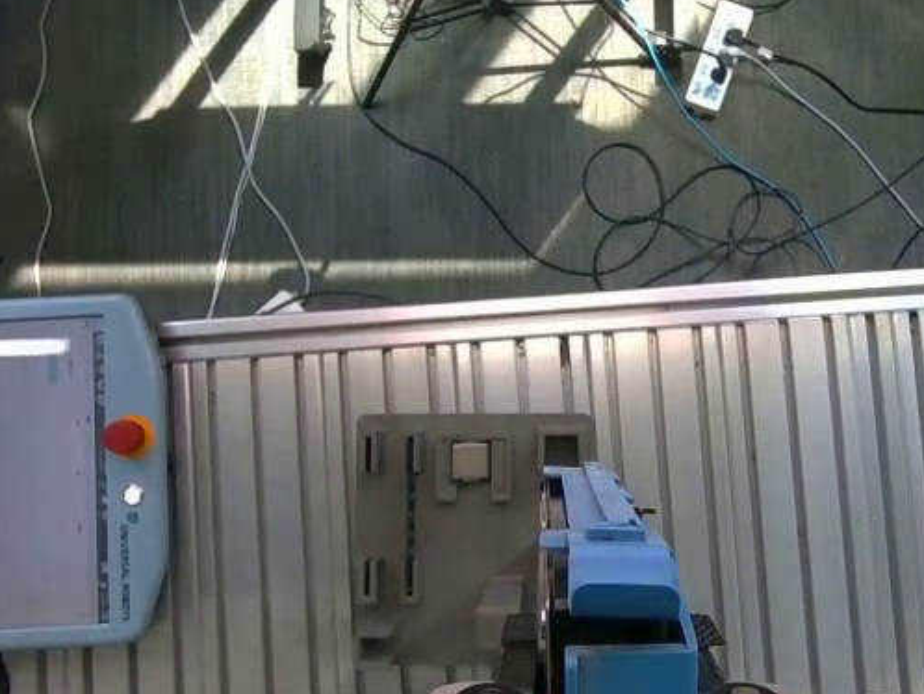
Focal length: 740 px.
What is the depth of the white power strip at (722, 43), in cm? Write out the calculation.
Actual size ≈ 24.2 cm
Edges: (699, 110), (737, 4)
Apparent size = sqrt((737 - 699)^2 + (110 - 4)^2) = 113 px
Distance = focal length * actual size / apparent size = 740 * 24.2 / 113 = 158.5 cm
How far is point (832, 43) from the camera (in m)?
1.559
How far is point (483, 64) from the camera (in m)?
1.549
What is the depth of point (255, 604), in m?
0.646
